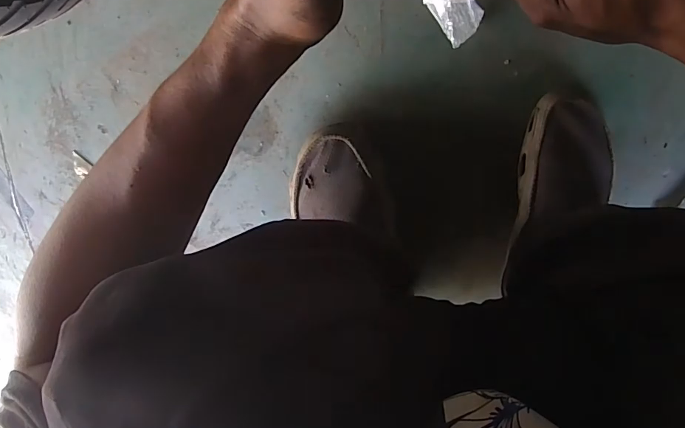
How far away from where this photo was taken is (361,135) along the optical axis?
17.70 inches

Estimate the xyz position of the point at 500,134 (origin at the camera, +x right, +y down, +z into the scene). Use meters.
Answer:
(0.163, -0.079, 0.447)

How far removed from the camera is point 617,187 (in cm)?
44.8

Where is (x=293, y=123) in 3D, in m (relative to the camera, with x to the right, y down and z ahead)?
(-0.052, -0.097, 0.484)

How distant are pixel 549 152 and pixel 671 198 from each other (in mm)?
195

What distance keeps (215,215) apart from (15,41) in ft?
1.238

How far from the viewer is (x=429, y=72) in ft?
1.426

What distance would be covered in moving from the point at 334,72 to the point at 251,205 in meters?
0.192

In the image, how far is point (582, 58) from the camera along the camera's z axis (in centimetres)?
39.3

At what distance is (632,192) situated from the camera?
17.52 inches

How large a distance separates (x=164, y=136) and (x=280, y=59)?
63 mm

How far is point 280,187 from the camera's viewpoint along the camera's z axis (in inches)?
20.84

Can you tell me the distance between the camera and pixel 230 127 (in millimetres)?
213

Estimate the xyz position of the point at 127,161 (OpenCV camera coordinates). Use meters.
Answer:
(-0.100, -0.022, 0.196)

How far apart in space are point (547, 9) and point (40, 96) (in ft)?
2.038

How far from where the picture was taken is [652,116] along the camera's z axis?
1.340 feet

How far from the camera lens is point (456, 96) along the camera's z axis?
1.446ft
